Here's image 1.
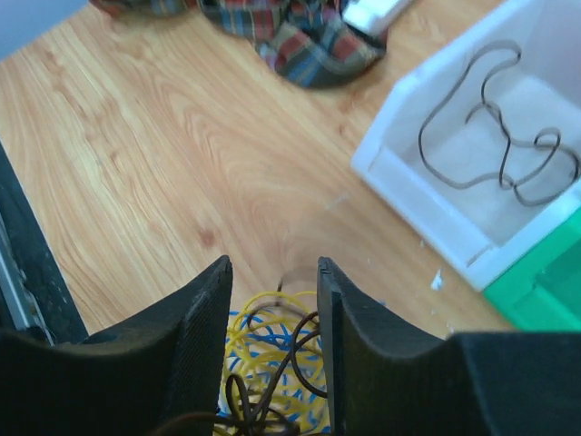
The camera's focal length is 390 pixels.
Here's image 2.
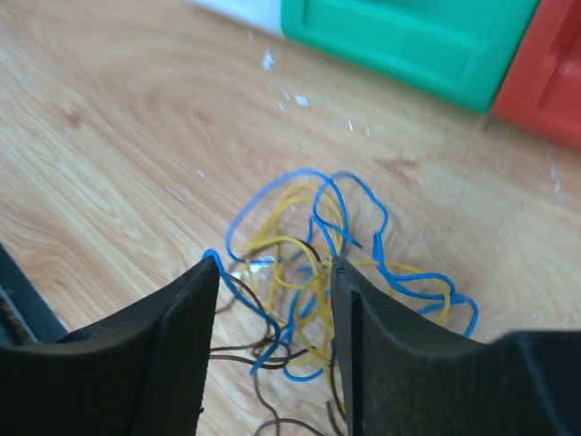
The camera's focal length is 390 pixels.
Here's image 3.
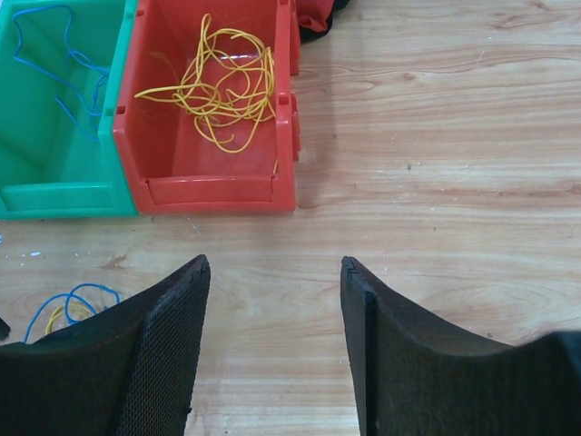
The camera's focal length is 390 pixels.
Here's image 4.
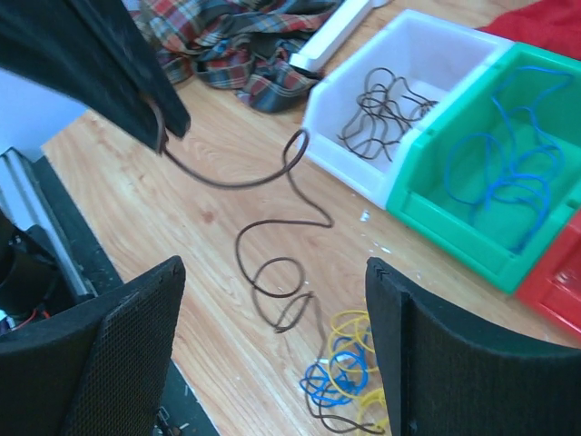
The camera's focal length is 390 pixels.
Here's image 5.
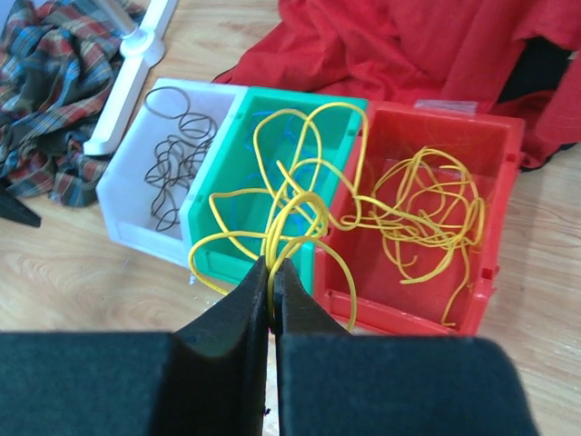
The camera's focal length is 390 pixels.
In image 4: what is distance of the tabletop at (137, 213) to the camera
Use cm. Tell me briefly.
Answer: Roughly 47.4cm.
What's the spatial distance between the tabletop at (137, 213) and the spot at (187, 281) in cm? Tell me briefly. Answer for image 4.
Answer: approx 12.7cm
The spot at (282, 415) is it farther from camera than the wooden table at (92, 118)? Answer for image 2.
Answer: No.
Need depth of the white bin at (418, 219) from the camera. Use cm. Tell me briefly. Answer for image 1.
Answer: Roughly 25.1cm from the viewpoint.
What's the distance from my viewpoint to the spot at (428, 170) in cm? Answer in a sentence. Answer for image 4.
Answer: The spot at (428, 170) sits about 33.9cm away.
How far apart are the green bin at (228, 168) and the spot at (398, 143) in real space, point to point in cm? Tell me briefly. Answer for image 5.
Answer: Around 15.7cm.
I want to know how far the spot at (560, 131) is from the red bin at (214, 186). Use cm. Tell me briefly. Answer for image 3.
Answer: 27.5cm
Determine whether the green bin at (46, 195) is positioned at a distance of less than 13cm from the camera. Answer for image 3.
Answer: No.
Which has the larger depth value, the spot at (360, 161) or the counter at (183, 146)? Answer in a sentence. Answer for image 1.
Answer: The farther one is the counter at (183, 146).
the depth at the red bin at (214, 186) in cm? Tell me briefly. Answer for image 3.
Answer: Close to 28.1cm.
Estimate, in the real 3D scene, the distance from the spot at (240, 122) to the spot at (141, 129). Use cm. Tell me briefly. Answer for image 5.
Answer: Just about 12.2cm.
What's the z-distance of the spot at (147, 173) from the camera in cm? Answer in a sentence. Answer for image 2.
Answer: I'd say 27.2cm.
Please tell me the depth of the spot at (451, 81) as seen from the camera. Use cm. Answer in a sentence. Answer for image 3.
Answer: The depth is 33.4cm.
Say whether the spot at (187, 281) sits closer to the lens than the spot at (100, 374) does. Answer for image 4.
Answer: No.
